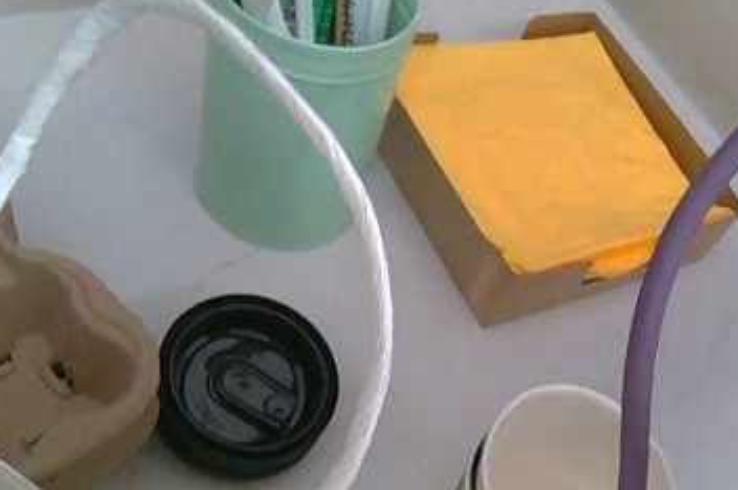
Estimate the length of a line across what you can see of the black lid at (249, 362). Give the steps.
Actual span ≈ 9.3 cm
Edges: (246, 478), (251, 296)
Apparent span = sqrt((251 - 246)^2 + (478 - 296)^2) = 182 px
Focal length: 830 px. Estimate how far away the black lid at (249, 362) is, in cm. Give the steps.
Depth = focal length * actual span / apparent span = 830 * 9.3 / 182 = 42.4 cm
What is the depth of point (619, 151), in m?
0.60
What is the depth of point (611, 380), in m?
0.54
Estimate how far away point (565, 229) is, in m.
0.54
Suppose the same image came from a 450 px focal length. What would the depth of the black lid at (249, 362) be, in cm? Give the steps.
Depth = focal length * actual span / apparent span = 450 * 9.3 / 182 = 23.0 cm
